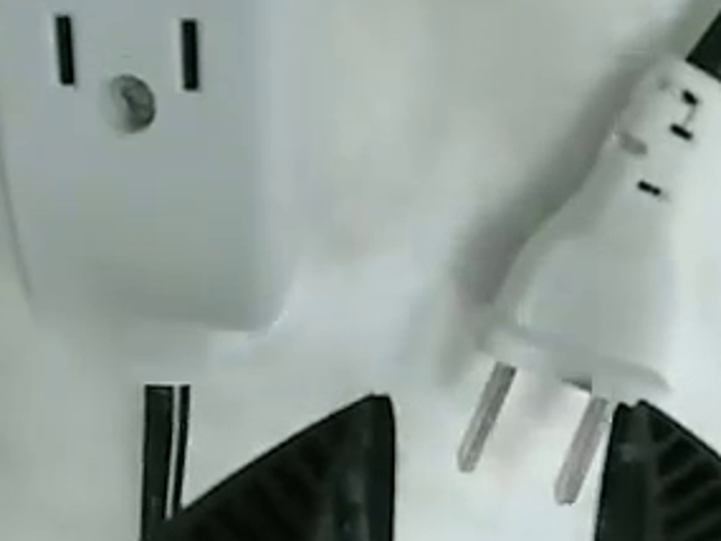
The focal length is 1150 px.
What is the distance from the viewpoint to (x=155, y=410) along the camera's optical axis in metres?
0.14

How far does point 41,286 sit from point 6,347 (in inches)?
1.15

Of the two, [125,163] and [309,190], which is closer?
[125,163]

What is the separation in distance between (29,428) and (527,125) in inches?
2.90

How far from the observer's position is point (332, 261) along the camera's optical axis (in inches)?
5.49

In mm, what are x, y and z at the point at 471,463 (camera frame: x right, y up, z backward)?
(14, -25, -145)

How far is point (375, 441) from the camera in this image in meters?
0.12

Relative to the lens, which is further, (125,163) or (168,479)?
(168,479)

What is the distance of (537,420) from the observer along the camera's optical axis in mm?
145

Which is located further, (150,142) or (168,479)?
(168,479)

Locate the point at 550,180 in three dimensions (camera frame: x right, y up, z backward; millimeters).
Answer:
(22, 11, -134)

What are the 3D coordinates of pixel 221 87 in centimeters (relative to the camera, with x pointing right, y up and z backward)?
(-1.3, 1.7, -11.0)

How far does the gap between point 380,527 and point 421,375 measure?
0.081 feet

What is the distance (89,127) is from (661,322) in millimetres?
69

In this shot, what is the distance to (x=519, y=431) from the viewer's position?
0.479ft

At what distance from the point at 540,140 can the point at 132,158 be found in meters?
0.05

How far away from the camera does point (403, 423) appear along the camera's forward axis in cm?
14.7

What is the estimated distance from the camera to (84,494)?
15.2 cm

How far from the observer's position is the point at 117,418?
149 mm

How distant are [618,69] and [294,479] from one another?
5.8cm

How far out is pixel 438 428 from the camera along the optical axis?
0.481 ft
